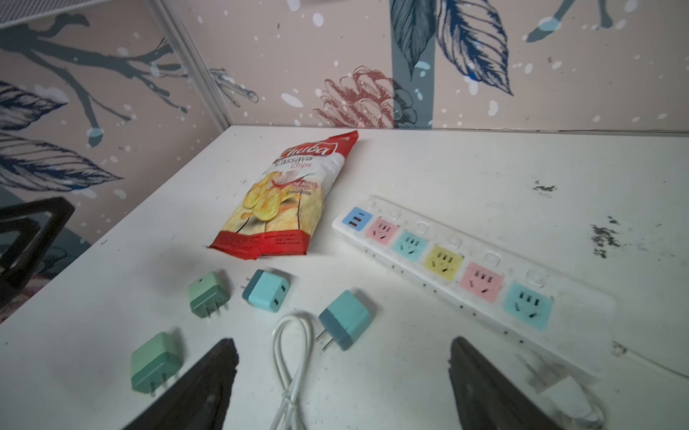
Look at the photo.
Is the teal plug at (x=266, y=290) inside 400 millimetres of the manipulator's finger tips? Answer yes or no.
Yes

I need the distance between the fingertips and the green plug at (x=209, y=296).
About 292 millimetres.

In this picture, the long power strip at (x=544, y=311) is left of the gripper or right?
I'd say right.

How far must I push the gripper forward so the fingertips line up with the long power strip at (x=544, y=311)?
That'd be 99 millimetres.

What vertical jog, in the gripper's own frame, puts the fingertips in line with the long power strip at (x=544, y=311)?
Shift 93 millimetres down.

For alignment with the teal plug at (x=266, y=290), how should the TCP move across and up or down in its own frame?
It's 94 millimetres left and 135 millimetres down in the gripper's frame.

